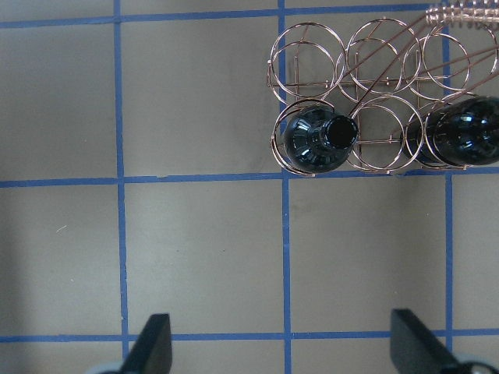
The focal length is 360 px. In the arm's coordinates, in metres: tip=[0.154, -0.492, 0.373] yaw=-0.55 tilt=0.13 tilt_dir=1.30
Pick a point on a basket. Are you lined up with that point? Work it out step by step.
Basket: pixel (460, 14)
Spot straight below the gripper: (269, 233)
Error right in the image: about 0.111 m
Error up in the image: about 0.160 m
Image right, in the arm's axes = (cos(yaw), sin(yaw)) = (cos(-0.55), sin(-0.55)) = (0.853, -0.523)
Image up, in the arm's axes = (-sin(yaw), cos(yaw)) = (0.523, 0.853)
Move = error right * image right + error up * image up = 0.111 * (0.853, -0.523) + 0.160 * (0.523, 0.853) = (0.178, 0.078) m
Goal = tip + move = (0.154, -0.492) + (0.178, 0.078) = (0.332, -0.414) m
Length of the move = sqrt(0.178^2 + 0.078^2) = 0.194 m
Lined up (within 0.02 m)? 0.194 >= 0.02, so no
